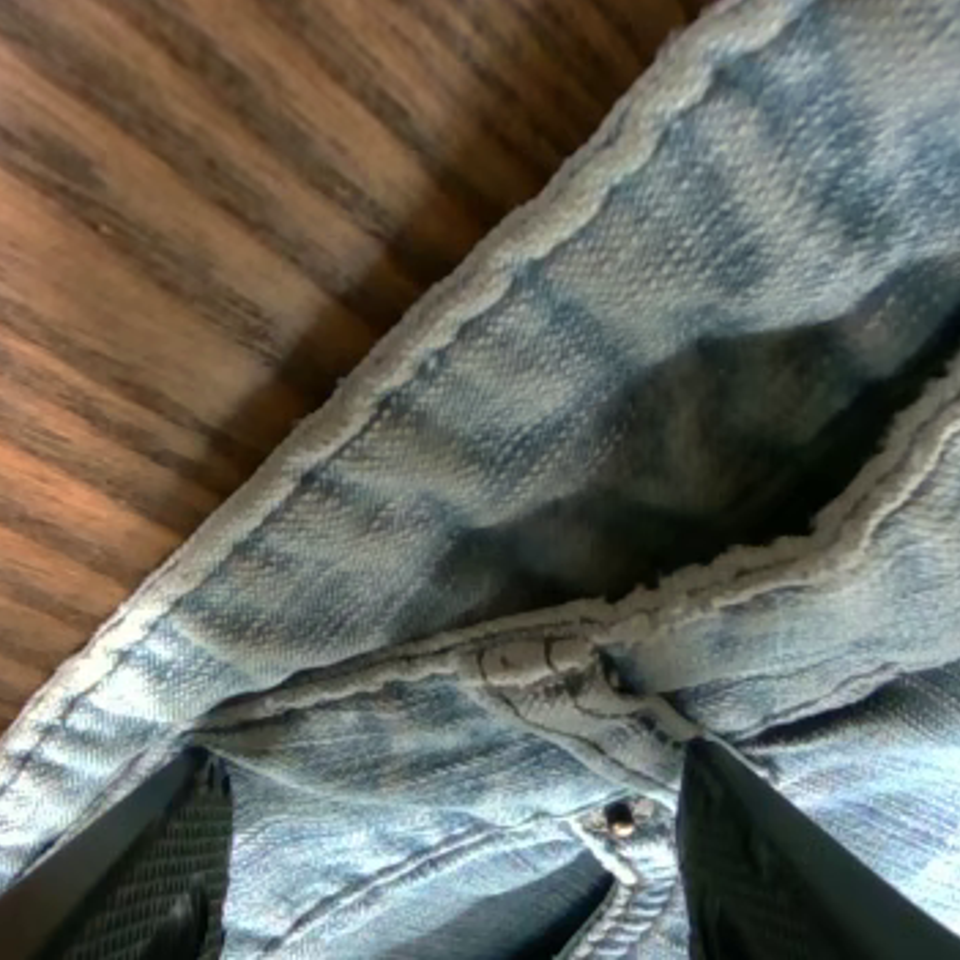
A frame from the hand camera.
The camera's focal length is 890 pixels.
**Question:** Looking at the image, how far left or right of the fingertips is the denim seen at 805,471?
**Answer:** 3.3 centimetres right

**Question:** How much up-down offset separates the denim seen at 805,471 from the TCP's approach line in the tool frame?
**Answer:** 3.7 centimetres up

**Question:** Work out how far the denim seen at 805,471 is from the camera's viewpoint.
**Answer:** 8.1 centimetres

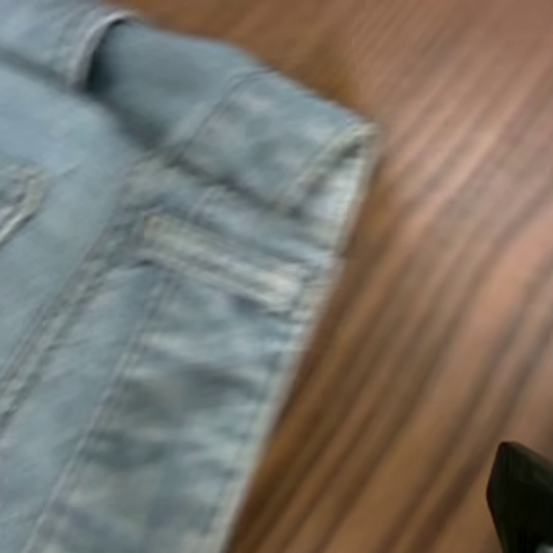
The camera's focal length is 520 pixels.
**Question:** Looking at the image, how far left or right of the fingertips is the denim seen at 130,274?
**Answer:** 3.9 centimetres left

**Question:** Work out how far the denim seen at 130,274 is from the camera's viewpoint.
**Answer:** 17.6 centimetres

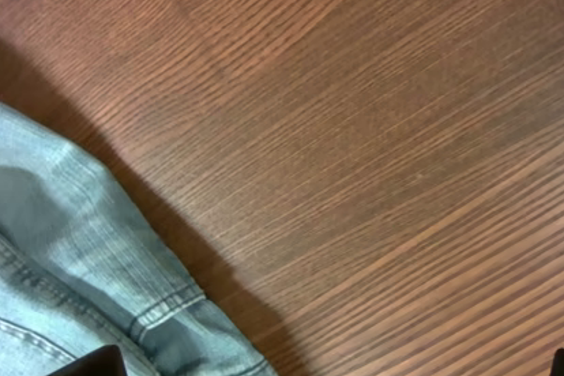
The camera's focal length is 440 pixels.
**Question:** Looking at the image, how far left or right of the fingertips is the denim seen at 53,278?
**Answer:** 15.9 centimetres left

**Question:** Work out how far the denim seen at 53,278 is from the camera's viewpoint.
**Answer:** 23.7 centimetres

